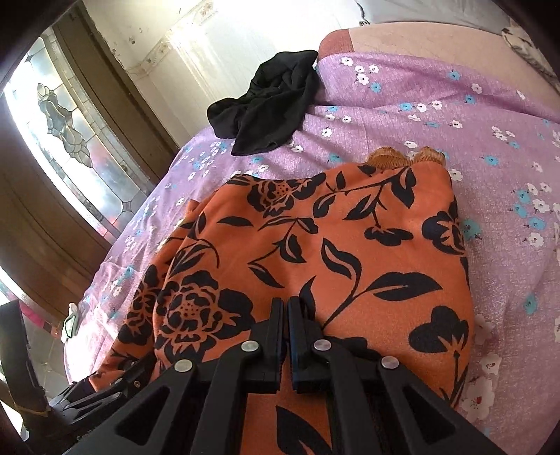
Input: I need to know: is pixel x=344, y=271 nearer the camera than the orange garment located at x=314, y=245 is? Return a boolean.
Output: True
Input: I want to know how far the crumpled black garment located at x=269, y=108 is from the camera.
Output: About 368 mm
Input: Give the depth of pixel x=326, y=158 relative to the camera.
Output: About 258 mm
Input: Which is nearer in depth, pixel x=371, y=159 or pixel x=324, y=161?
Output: Pixel x=371, y=159
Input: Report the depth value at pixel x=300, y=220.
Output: About 150 mm
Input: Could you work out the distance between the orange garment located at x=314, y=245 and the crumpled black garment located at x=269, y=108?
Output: About 366 mm
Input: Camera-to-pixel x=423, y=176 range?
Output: About 123 mm
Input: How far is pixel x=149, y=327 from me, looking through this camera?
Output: About 144 mm
